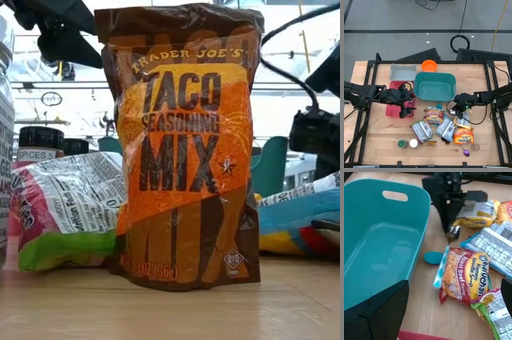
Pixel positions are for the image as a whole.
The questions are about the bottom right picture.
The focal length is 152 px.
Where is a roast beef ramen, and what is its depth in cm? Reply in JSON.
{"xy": [463, 275], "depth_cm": 29.2}
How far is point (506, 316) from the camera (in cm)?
23.6
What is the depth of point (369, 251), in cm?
36.2
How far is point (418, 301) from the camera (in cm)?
30.5
